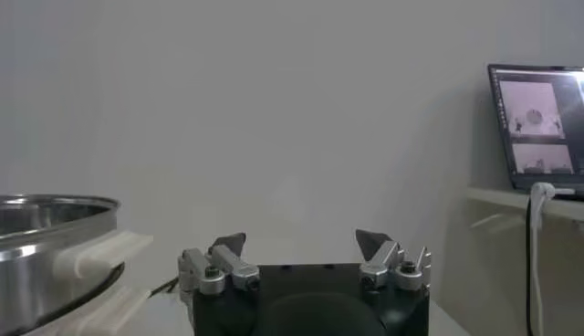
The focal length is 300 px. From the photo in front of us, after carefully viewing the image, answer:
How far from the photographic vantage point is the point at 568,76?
0.612 m

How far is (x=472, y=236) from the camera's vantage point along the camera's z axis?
63.4cm

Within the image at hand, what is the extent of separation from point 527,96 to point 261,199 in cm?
57.0

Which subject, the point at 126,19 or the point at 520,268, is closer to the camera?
the point at 126,19

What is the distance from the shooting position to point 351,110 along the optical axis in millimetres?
595

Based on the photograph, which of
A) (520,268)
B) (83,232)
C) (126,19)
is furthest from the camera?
(520,268)

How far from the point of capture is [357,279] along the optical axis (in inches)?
6.22

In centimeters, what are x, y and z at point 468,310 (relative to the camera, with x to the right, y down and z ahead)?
(38.1, 30.0, 65.0)

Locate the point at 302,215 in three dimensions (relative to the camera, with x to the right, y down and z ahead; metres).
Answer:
(0.017, 0.083, 0.603)

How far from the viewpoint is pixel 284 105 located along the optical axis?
579 mm

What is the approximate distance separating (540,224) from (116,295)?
1.816 feet

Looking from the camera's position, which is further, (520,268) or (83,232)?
(520,268)

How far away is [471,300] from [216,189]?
0.593 m

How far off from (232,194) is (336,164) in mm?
213

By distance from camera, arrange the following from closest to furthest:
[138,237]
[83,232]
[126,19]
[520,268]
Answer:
[83,232] < [138,237] < [126,19] < [520,268]

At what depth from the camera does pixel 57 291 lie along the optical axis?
0.810 ft

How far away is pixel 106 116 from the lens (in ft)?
1.831

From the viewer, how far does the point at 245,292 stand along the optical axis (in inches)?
5.80

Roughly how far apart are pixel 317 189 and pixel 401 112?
0.230 m

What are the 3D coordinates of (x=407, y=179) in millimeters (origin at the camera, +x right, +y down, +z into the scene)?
(233, 12, 616)

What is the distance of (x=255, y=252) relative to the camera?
0.612m

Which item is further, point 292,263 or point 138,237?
point 292,263

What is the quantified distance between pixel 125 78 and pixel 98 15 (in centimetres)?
11.8
